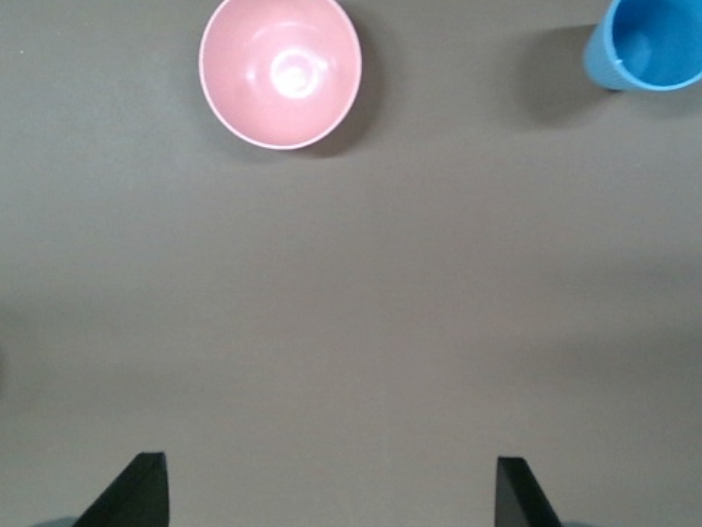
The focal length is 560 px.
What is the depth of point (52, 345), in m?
0.579
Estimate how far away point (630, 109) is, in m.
0.485
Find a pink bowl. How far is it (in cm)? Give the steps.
Position in the image: (278, 61)
Edge pixels: (199, 64), (361, 64)
Size in the image = 361 - 199 = 162 px
Physical size ≈ 13.6 cm
Depth = focal length * physical size / size in the image = 560 * 13.6 / 162 = 47.0 cm
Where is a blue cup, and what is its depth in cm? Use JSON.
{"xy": [663, 32], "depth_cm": 44.5}
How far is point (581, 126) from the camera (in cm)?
49.1
